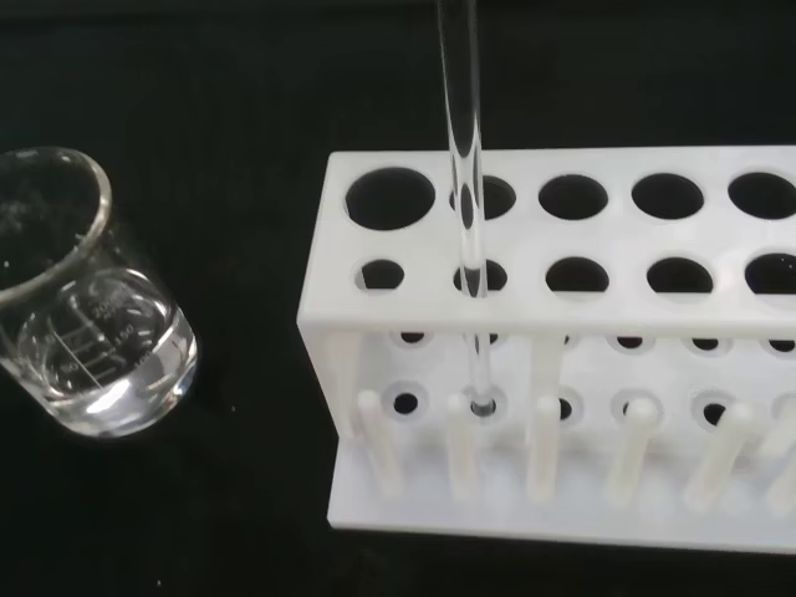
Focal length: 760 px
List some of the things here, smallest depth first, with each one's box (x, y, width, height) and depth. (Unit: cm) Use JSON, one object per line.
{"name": "glass beaker", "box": [0, 148, 198, 290], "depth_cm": 25.9}
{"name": "white test tube rack", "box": [298, 147, 498, 405], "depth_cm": 29.7}

